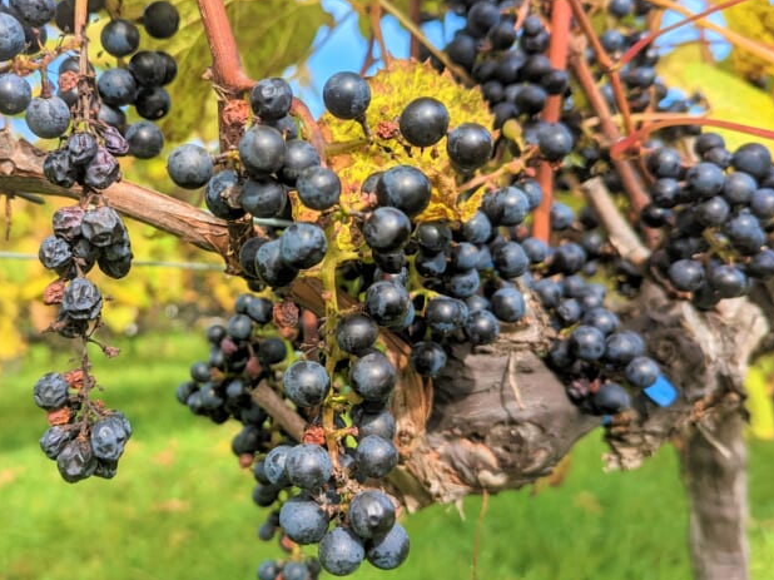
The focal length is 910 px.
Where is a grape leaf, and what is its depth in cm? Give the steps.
Pixel: (395, 147)
Edge pixels: (370, 78), (469, 217)
Span in pixels = √((469 - 370)² + (217 - 78)²) = 171 px
Actual span ≈ 5.1 cm
Distance = focal length × actual span / span in pixels = 910 × 5.1 / 171 = 27.1 cm
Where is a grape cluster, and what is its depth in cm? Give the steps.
Pixel: (715, 217)
Edge pixels: (715, 133), (715, 305)
Span in pixels = 305 - 133 = 172 px
Actual span ≈ 6.8 cm
Distance = focal length × actual span / span in pixels = 910 × 6.8 / 172 = 36.0 cm
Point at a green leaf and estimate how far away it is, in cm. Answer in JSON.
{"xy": [728, 99], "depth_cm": 41.9}
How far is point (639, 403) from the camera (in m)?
0.371
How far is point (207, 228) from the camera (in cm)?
26.5
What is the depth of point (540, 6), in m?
0.382
